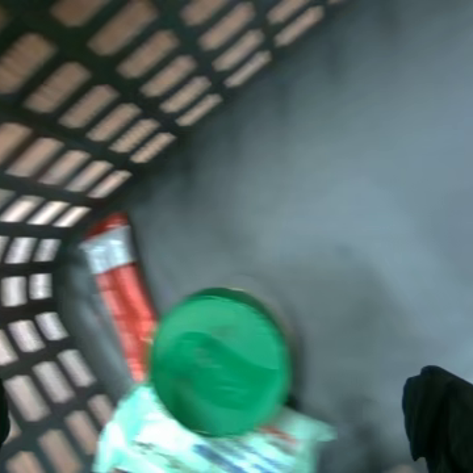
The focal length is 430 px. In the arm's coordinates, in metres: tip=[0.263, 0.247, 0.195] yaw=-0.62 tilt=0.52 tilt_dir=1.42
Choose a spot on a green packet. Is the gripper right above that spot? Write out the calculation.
Green packet: pixel (146, 444)
Where the gripper would land: (265, 317)
Gap right in the picture ~ -0.071 m
Gap up in the picture ~ -0.081 m
Picture right, in the arm's axes = (cos(yaw), sin(yaw)) = (cos(-0.62), sin(-0.62)) = (0.814, -0.581)
Picture up, in the arm's axes = (-sin(yaw), cos(yaw)) = (0.581, 0.814)
Move = gap right * picture right + gap up * picture up = -0.071 * (0.814, -0.581) + (-0.081) * (0.581, 0.814) = (-0.105, -0.025) m
New position = tip + move = (0.263, 0.247) + (-0.105, -0.025) = (0.158, 0.222) m
Distance to move = sqrt((-0.105)**2 + (-0.025)**2) = 0.108 m
Lined up (within 0.02 m)? 0.108 >= 0.02, so no
